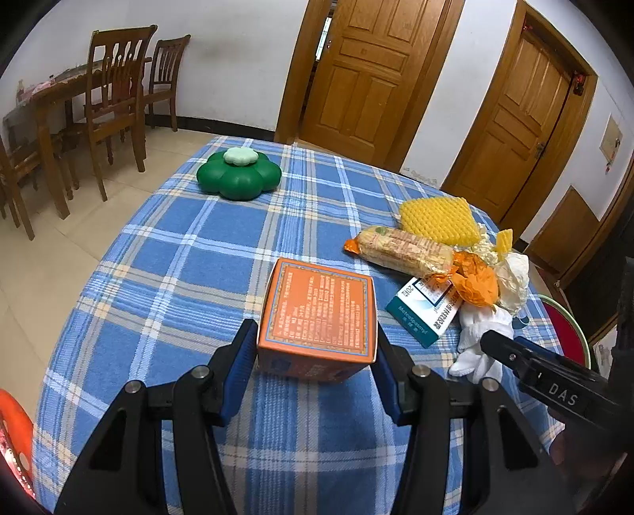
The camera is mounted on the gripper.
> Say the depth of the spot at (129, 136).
155.1 cm
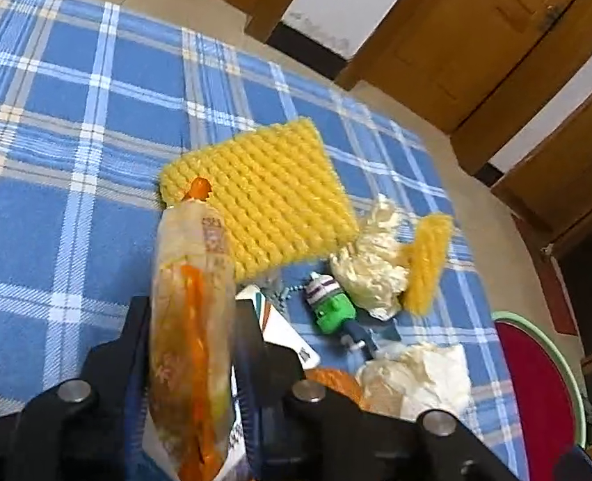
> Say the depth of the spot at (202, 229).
10.8 cm
